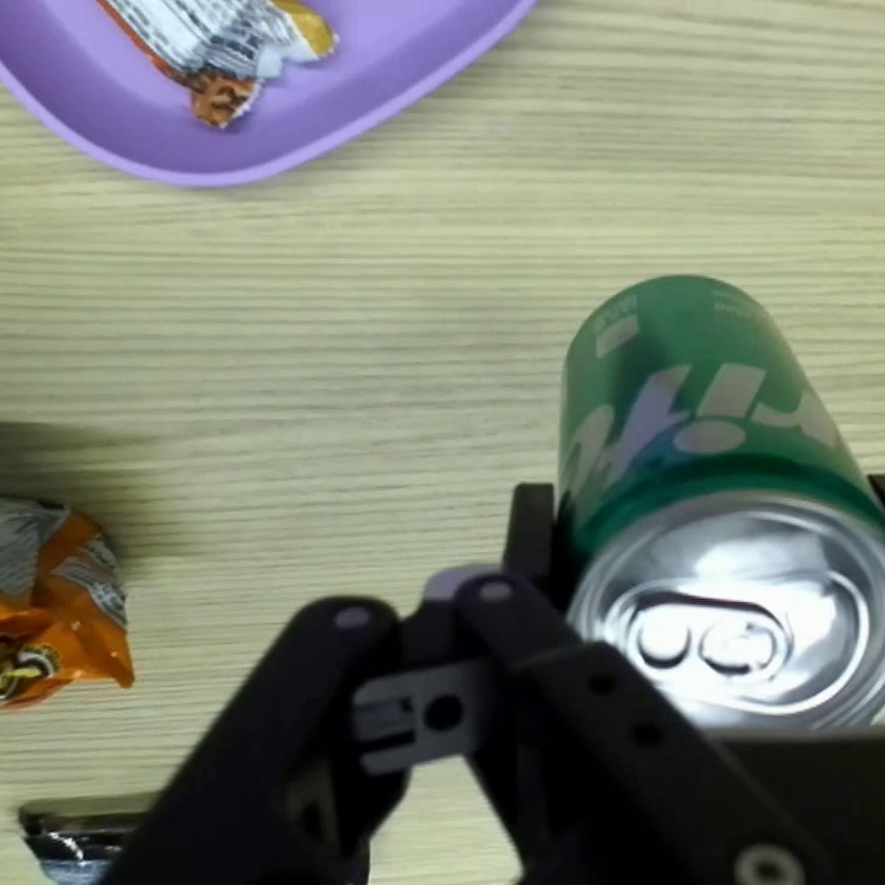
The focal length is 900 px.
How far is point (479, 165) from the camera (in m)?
0.302
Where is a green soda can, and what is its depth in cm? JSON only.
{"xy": [725, 526], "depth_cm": 13.0}
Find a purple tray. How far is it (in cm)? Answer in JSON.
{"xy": [53, 44], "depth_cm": 26.9}
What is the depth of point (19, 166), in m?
0.293
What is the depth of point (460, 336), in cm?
32.8
